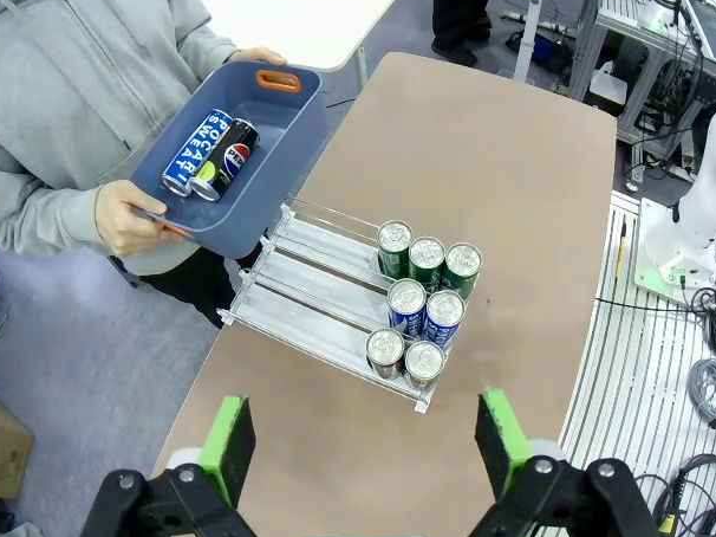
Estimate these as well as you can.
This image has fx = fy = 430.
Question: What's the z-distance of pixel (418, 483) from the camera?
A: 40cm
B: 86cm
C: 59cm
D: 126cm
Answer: C: 59cm

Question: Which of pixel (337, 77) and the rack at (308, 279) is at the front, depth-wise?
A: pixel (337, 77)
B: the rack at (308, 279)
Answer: B: the rack at (308, 279)

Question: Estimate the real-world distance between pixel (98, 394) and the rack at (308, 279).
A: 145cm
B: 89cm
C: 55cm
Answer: A: 145cm

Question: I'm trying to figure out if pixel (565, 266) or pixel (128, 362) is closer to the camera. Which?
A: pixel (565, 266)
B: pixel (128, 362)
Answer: A: pixel (565, 266)

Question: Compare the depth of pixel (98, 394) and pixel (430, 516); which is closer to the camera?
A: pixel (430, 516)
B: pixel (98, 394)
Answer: A: pixel (430, 516)

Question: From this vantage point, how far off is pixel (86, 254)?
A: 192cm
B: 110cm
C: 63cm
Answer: A: 192cm

